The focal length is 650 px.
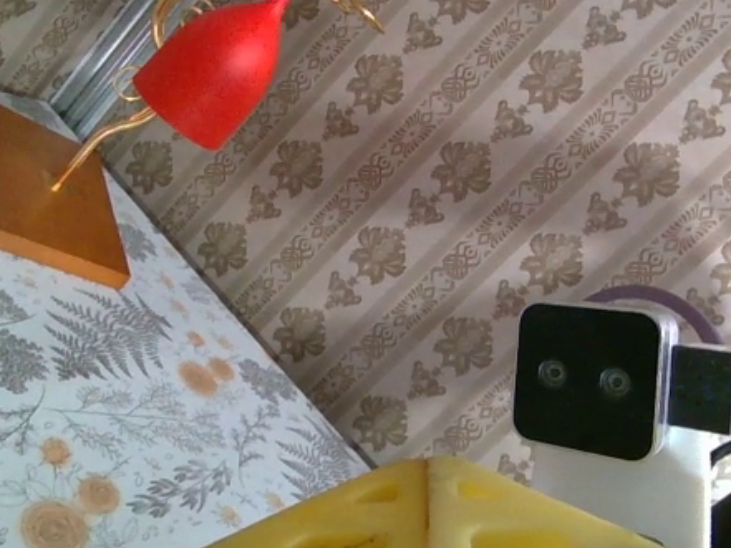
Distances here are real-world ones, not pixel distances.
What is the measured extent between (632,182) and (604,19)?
175 mm

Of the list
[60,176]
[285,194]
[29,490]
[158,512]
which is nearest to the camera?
[29,490]

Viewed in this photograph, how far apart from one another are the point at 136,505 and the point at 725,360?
1.294 ft

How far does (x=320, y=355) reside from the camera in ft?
2.513

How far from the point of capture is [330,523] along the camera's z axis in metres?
0.073

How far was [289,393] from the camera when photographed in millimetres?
695

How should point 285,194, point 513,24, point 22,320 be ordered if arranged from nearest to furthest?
point 22,320, point 513,24, point 285,194

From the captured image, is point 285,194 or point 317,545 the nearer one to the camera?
point 317,545

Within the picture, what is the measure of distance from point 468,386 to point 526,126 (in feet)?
0.959

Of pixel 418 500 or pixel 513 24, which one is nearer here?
pixel 418 500

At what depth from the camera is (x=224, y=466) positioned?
0.536 m

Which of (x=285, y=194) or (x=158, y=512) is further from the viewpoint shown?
(x=285, y=194)

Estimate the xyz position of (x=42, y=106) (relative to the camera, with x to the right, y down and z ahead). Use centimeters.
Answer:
(-37.4, -19.5, 77.0)

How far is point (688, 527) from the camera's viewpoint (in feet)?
0.553

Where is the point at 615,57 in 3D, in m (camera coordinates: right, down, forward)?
(0.261, -0.227, 0.649)

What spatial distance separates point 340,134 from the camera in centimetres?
74.2

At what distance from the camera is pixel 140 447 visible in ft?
1.591

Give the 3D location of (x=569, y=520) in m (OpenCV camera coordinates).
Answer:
(0.023, 0.027, 0.071)

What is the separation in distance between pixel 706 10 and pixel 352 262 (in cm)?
46.0

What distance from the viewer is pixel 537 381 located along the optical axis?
189 millimetres

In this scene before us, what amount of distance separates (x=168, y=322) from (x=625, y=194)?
47.8 centimetres

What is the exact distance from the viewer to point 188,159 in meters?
0.801

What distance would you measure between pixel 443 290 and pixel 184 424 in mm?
312
